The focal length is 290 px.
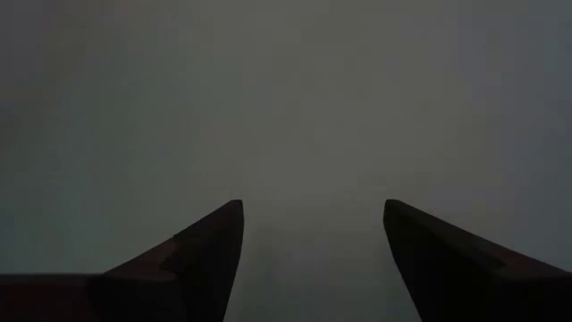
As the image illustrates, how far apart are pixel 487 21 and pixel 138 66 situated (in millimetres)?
221

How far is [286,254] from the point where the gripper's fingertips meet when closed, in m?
0.03

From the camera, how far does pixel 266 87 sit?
171 millimetres

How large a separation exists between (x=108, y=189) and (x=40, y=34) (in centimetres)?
16.5

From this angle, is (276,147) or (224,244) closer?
(224,244)

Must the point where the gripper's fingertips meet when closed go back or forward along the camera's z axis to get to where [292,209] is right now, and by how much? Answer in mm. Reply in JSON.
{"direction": "forward", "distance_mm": 26}

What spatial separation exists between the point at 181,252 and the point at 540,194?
14.6 cm

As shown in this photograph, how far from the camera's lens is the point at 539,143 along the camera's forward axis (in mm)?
135

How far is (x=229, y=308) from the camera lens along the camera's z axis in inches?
4.76

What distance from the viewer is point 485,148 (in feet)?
0.45

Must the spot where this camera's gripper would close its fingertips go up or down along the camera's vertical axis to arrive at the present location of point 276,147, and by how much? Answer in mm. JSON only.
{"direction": "up", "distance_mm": 28}

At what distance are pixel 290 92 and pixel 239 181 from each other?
0.06 meters

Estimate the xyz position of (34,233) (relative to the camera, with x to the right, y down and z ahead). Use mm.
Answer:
(-131, 36, 148)

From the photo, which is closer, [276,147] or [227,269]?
[227,269]

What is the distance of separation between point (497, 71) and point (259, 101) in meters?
0.13

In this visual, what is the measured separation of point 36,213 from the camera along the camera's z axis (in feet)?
0.50

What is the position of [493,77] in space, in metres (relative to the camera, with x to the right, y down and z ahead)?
(0.110, -0.046, 0.154)

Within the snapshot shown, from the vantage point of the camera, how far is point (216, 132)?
161 millimetres

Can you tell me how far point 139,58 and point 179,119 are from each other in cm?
6.5

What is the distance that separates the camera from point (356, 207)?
0.13 meters

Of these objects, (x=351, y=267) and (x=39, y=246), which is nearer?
(x=351, y=267)

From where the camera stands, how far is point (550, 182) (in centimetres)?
12.6

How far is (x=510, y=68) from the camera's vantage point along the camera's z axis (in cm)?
15.5

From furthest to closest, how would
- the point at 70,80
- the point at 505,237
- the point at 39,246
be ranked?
the point at 70,80
the point at 39,246
the point at 505,237

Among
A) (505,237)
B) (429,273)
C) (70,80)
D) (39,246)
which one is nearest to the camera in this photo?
(429,273)

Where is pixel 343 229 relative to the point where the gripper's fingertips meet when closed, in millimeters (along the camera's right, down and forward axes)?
(14, 10, 19)

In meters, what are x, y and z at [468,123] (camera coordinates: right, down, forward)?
(0.090, -0.020, 0.144)
